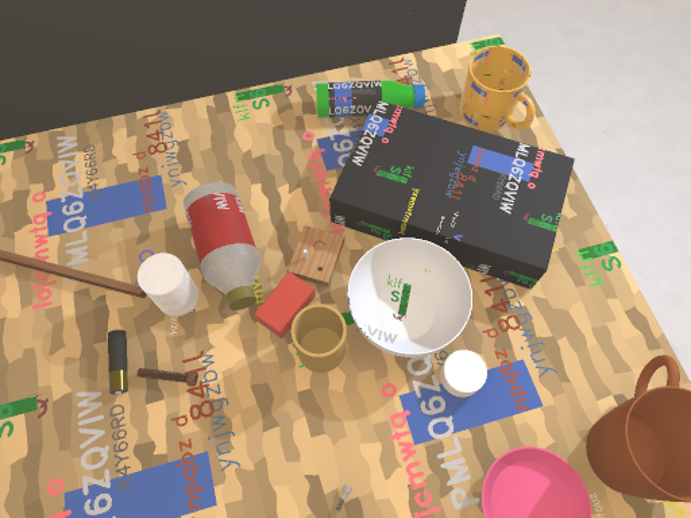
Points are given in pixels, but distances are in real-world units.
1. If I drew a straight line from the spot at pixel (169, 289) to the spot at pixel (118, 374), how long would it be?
10.5 cm
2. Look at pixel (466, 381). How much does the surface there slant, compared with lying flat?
0 degrees
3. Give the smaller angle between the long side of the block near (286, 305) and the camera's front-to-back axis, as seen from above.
35 degrees
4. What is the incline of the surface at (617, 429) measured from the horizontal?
88 degrees
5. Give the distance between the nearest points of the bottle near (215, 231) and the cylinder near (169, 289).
1.3 cm
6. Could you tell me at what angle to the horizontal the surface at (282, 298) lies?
0 degrees
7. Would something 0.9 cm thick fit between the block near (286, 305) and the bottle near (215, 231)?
no
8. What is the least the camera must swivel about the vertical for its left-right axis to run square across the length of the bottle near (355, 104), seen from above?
86 degrees
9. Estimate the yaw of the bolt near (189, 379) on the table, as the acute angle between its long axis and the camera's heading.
84 degrees
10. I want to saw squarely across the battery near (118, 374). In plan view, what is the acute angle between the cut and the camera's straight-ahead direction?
78 degrees
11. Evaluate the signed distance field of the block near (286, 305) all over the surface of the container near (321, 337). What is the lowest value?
1.5 cm
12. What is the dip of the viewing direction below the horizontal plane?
65 degrees
